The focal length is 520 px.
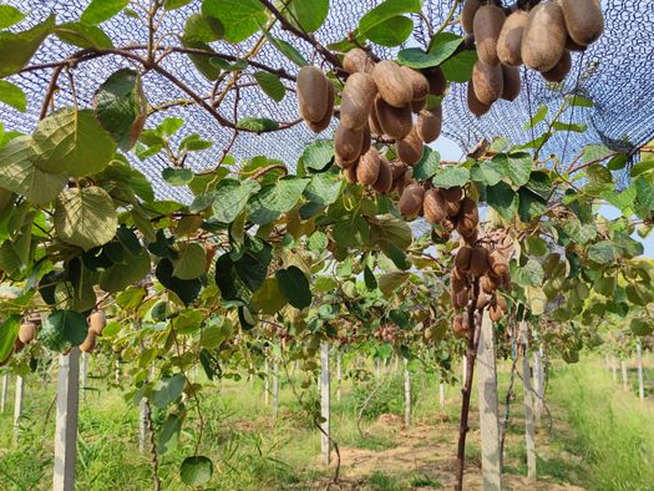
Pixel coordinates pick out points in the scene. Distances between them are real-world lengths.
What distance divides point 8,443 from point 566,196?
21.1ft

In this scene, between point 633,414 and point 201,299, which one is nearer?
point 201,299

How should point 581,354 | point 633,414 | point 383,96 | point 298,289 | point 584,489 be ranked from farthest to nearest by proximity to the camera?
point 581,354, point 633,414, point 584,489, point 298,289, point 383,96

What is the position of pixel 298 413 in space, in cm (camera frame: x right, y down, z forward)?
(-40, 238, 747)

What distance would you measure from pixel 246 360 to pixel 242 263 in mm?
4032

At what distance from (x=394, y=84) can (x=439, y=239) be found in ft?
2.34

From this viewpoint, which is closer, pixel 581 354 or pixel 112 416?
pixel 112 416

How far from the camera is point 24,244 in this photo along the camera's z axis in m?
0.67

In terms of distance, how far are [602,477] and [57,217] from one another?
4746 millimetres

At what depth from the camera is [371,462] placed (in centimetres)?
527

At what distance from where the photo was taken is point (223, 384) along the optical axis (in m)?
11.2

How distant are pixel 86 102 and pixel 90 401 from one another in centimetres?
774

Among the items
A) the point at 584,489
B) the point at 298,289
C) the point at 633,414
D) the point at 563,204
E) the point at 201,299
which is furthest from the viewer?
the point at 633,414

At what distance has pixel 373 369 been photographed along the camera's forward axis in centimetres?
1304

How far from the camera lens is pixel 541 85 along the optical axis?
1449 millimetres

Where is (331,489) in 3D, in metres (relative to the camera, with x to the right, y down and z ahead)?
(0.05, 2.03, 4.37)

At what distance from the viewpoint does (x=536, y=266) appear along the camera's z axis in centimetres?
118

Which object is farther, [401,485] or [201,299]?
[401,485]

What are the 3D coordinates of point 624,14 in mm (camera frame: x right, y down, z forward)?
(716, -556, 1204)

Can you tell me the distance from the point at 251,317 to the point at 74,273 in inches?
12.1

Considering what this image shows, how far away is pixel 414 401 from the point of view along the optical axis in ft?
27.2

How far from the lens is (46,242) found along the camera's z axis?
0.82 metres

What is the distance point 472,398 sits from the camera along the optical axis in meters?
8.65
